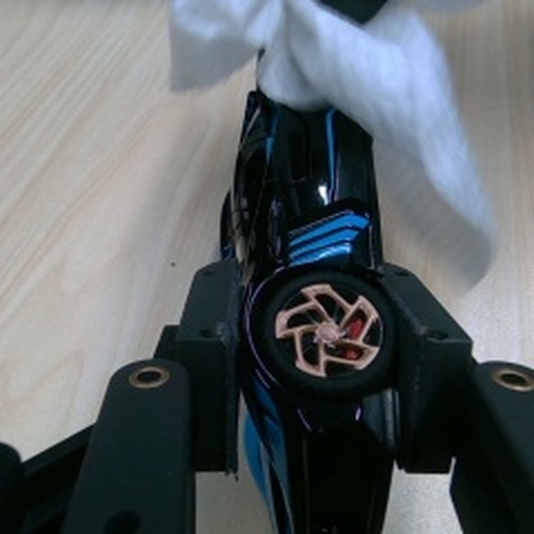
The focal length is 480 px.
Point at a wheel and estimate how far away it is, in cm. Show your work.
Location: (328, 332)
Endpoints: (259, 334), (392, 334)
Size in pixels = 392 - 259 = 133 px
Actual size ~ 2.2 cm
Distance = focal length * actual size / size in pixels = 480 * 2.2 / 133 = 7.9 cm
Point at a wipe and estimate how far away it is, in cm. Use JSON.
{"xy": [368, 70], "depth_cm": 9.5}
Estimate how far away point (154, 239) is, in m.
0.174
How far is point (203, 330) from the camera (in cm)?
7.2
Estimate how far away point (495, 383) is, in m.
0.065
